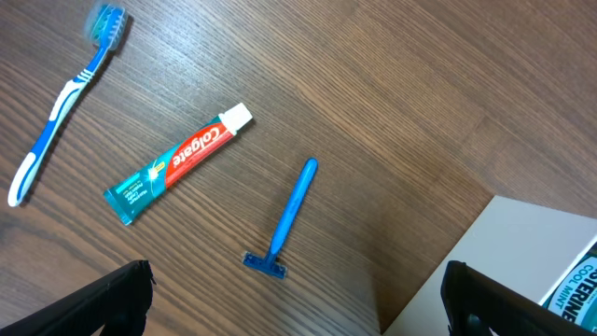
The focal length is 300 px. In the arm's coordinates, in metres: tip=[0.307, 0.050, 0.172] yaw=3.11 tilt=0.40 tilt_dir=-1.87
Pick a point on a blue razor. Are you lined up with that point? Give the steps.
Blue razor: at (290, 215)
Going straight down, the gripper lands at: (275, 191)
Offset right in the image ≈ 0.014 m
Offset up in the image ≈ -0.020 m
Image right, in the arm's axes = (cos(yaw), sin(yaw)) = (cos(3.11), sin(3.11)) = (-1.000, 0.032)
Image up, in the arm's axes = (-sin(yaw), cos(yaw)) = (-0.032, -1.000)
Move = offset right × image right + offset up × image up = 0.014 × (-1.000, 0.032) + (-0.020) × (-0.032, -1.000) = (-0.013, 0.020) m
New position = tip + move = (0.307, 0.050) + (-0.013, 0.020) = (0.294, 0.070) m
Length of the move = √((-0.013)² + 0.020²) = 0.024 m
Lined up (within 0.02 m)? 0.024 ≥ 0.02, so no
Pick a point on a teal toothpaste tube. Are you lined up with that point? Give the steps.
Teal toothpaste tube: at (177, 161)
Going straight down, the gripper lands at: (275, 191)
Offset right in the image ≈ -0.081 m
Offset up in the image ≈ 0.028 m
Image right, in the arm's axes = (cos(yaw), sin(yaw)) = (cos(3.11), sin(3.11)) = (-1.000, 0.032)
Image up, in the arm's axes = (-sin(yaw), cos(yaw)) = (-0.032, -1.000)
Move = offset right × image right + offset up × image up = -0.081 × (-1.000, 0.032) + 0.028 × (-0.032, -1.000) = (0.080, -0.031) m
New position = tip + move = (0.307, 0.050) + (0.080, -0.031) = (0.387, 0.019) m
Length of the move = √(0.080² + (-0.031)²) = 0.086 m
Lined up (within 0.02 m)? 0.086 ≥ 0.02, so no
